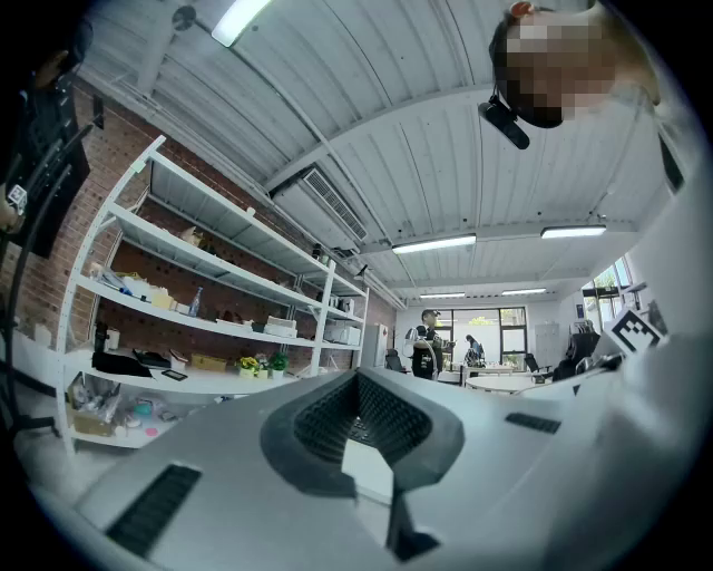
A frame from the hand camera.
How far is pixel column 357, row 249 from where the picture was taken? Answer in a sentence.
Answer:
From the viewpoint of this photo, pixel column 357, row 249 is 2.93 m away.
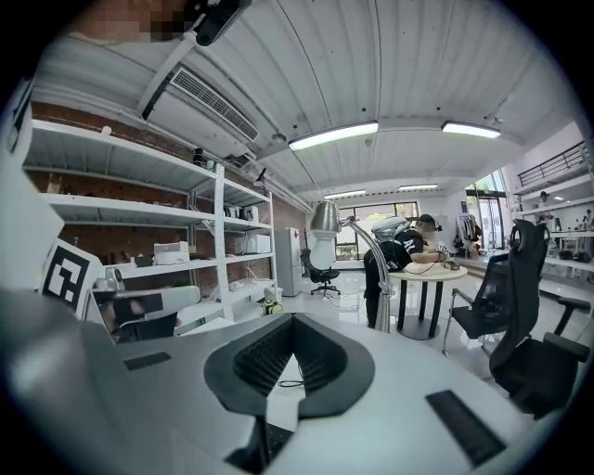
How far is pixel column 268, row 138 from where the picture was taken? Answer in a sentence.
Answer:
From the viewpoint of this photo, pixel column 268, row 138 is 1.95 m away.
